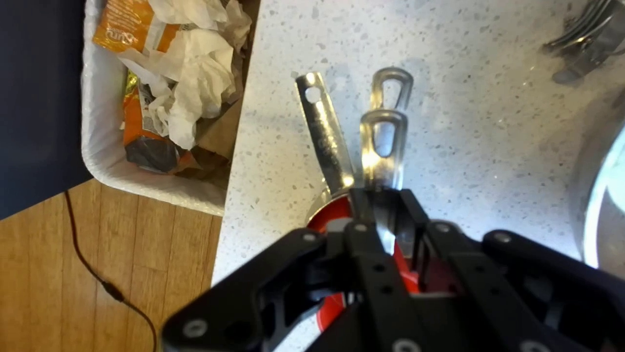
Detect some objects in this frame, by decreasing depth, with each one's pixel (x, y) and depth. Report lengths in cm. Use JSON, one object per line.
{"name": "black cable", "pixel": [111, 289], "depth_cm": 144.7}
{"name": "crumpled white tissue", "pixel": [158, 109], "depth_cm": 47.6}
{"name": "white trash bin", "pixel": [103, 76], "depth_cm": 47.2}
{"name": "crumpled white tissue", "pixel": [136, 62], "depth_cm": 43.3}
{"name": "orange snack wrapper", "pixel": [124, 25], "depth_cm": 43.1}
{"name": "crumpled white tissue", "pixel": [200, 60], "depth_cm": 42.4}
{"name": "metal measuring spoons", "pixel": [379, 170], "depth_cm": 17.9}

